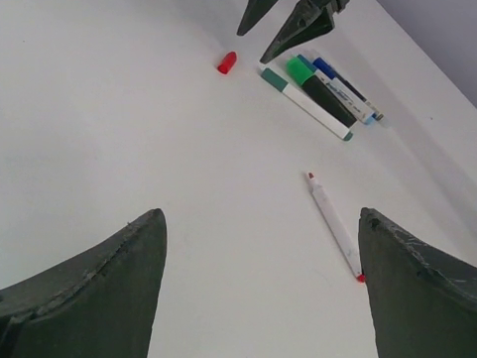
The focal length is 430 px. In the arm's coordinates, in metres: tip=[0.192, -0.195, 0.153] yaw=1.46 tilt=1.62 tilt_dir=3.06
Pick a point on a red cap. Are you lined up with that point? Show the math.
Red cap: at (231, 58)
Going straight down, the gripper lands at: (147, 354)
Error right in the picture ≈ 0.029 m
Error up in the picture ≈ 0.308 m
Picture right, in the arm's axes = (cos(yaw), sin(yaw)) = (cos(1.46), sin(1.46)) = (0.111, 0.994)
Picture up, in the arm's axes = (-sin(yaw), cos(yaw)) = (-0.994, 0.111)
Move = error right · picture right + error up · picture up = 0.029 · (0.111, 0.994) + 0.308 · (-0.994, 0.111) = (-0.303, 0.063) m
Goal = tip + move = (0.192, -0.195) + (-0.303, 0.063) = (-0.111, -0.132) m
Distance to move = √((-0.303)² + 0.063²) = 0.309 m
Lined up (within 0.02 m)? 0.309 ≥ 0.02, so no
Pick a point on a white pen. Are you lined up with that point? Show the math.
White pen: at (336, 224)
Going straight down, the gripper lands at: (147, 354)
Error right in the picture ≈ 0.145 m
Error up in the picture ≈ 0.134 m
Picture right, in the arm's axes = (cos(yaw), sin(yaw)) = (cos(1.46), sin(1.46)) = (0.111, 0.994)
Picture up, in the arm's axes = (-sin(yaw), cos(yaw)) = (-0.994, 0.111)
Move = error right · picture right + error up · picture up = 0.145 · (0.111, 0.994) + 0.134 · (-0.994, 0.111) = (-0.117, 0.159) m
Goal = tip + move = (0.192, -0.195) + (-0.117, 0.159) = (0.075, -0.036) m
Distance to move = √((-0.117)² + 0.159²) = 0.197 m
Lined up (within 0.02 m)? 0.197 ≥ 0.02, so no
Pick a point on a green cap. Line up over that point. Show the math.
Green cap: at (298, 68)
Going straight down, the gripper lands at: (147, 354)
Error right in the picture ≈ 0.110 m
Error up in the picture ≈ 0.334 m
Picture right, in the arm's axes = (cos(yaw), sin(yaw)) = (cos(1.46), sin(1.46)) = (0.111, 0.994)
Picture up, in the arm's axes = (-sin(yaw), cos(yaw)) = (-0.994, 0.111)
Move = error right · picture right + error up · picture up = 0.110 · (0.111, 0.994) + 0.334 · (-0.994, 0.111) = (-0.320, 0.146) m
Goal = tip + move = (0.192, -0.195) + (-0.320, 0.146) = (-0.128, -0.049) m
Distance to move = √((-0.320)² + 0.146²) = 0.352 m
Lined up before moving (within 0.02 m)? 0.352 ≥ 0.02, so no
